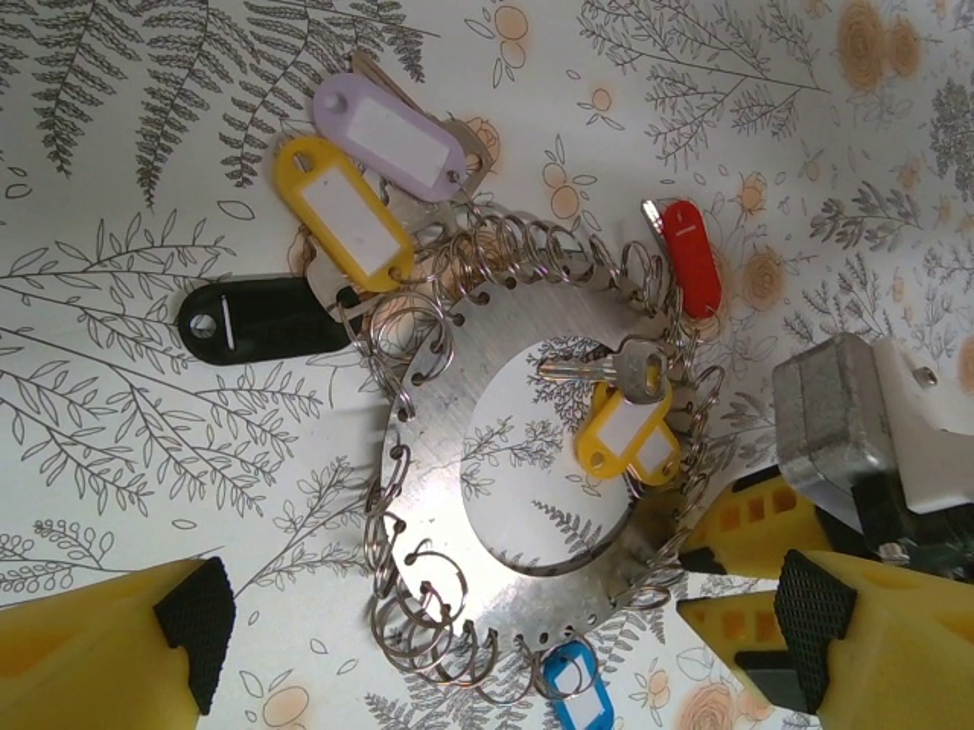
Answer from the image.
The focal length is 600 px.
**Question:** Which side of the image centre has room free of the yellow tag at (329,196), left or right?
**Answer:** right

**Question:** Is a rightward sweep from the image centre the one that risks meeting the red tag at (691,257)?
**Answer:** yes

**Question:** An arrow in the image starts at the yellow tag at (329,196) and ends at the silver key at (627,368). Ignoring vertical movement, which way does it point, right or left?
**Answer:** right

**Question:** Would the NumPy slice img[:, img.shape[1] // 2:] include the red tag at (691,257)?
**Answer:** yes

